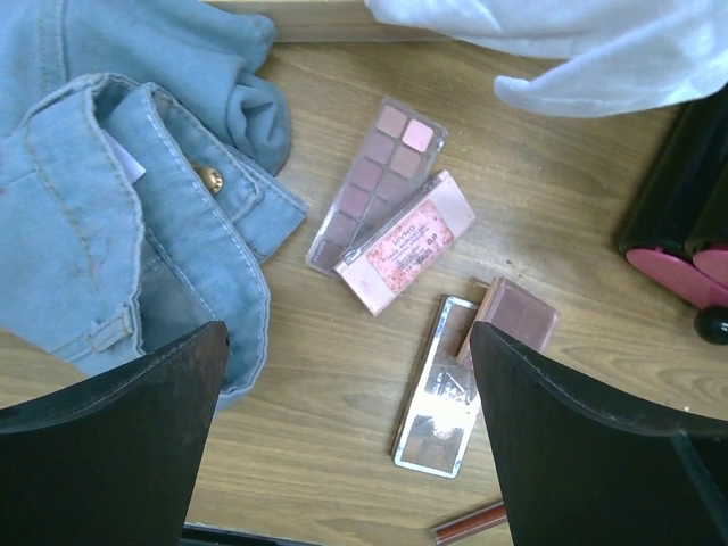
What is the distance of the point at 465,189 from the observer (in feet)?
1.084

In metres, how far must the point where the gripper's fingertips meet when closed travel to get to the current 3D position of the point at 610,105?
0.118

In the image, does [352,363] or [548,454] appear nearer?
[548,454]

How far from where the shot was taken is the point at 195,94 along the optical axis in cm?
23.7

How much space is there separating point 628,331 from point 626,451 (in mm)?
346

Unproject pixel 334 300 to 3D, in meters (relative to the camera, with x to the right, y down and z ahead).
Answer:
(-0.023, 0.016, 0.318)

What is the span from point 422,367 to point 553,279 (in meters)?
0.125

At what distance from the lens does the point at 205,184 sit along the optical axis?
10.05 inches

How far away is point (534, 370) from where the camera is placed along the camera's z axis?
0.328 feet

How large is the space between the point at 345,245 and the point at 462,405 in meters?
0.146

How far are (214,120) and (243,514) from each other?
0.265m

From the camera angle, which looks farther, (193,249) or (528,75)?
(528,75)

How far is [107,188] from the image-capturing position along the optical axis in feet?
0.690

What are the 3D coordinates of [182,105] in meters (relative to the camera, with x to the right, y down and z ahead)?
(-0.102, -0.096, 0.244)

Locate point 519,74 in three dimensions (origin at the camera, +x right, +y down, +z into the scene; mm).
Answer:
(115, -154, 334)

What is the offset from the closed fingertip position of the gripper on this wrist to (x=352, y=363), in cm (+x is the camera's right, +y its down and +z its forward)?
(-0.4, 4.3, 17.3)

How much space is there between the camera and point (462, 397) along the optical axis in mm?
328

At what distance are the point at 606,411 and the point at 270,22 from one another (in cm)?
27.5

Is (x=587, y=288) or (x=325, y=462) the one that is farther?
(x=587, y=288)

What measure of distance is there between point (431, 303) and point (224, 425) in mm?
171

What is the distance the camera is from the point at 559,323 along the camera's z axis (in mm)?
348

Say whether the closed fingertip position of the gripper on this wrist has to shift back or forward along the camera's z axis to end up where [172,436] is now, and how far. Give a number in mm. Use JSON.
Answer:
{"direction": "back", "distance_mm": 40}

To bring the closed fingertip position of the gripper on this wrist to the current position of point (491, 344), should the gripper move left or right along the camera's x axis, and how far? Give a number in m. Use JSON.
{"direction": "right", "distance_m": 0.042}

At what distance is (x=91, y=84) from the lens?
0.678 ft

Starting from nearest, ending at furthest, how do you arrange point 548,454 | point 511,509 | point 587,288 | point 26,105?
1. point 548,454
2. point 511,509
3. point 26,105
4. point 587,288

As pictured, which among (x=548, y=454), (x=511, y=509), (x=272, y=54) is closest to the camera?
(x=548, y=454)

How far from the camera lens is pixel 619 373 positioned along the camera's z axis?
1.179 feet
